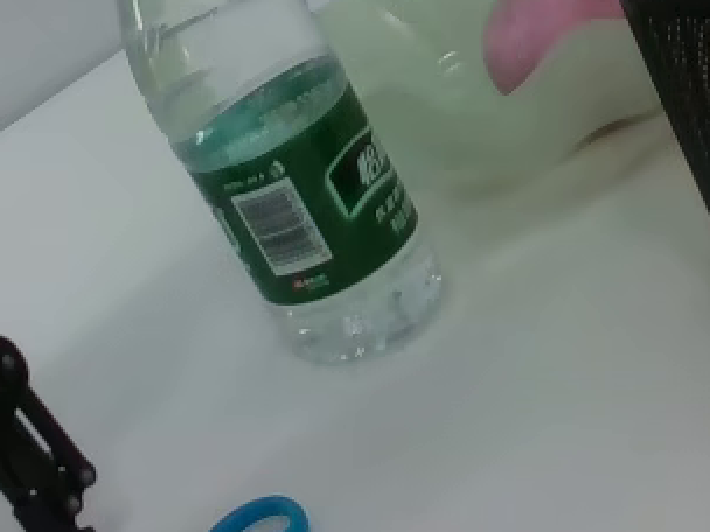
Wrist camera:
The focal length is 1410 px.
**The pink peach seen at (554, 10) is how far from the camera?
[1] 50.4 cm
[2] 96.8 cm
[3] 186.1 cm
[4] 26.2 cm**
1

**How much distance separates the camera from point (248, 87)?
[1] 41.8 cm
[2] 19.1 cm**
1

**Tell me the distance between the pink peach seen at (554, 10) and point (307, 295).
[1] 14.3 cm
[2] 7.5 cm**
1

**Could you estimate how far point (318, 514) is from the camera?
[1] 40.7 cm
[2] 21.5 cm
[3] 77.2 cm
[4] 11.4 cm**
1

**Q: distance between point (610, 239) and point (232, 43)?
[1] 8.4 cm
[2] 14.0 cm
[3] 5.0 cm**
2

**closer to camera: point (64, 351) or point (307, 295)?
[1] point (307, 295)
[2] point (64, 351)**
1

